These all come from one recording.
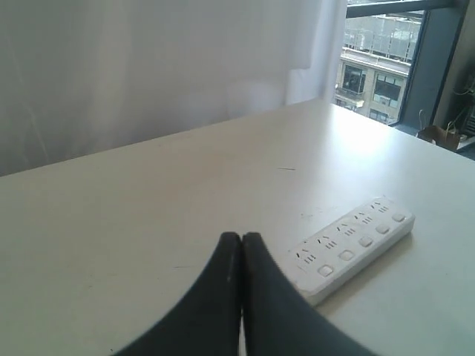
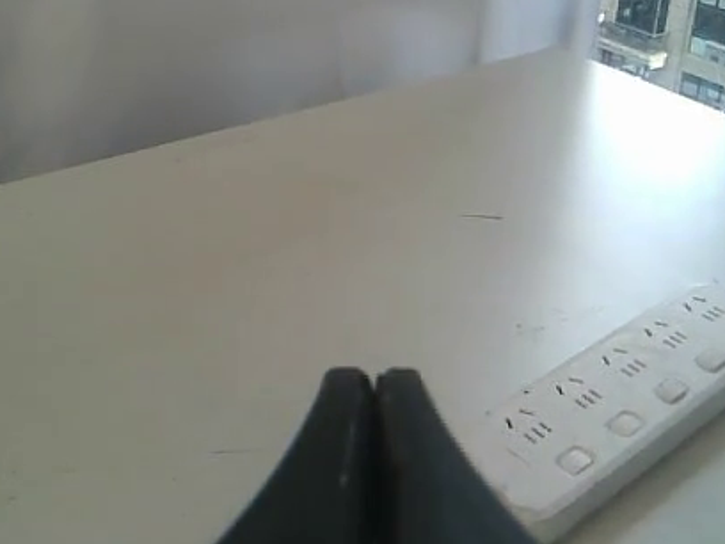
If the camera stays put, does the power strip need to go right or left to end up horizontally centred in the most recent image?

Left

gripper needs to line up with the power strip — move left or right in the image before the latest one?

Right

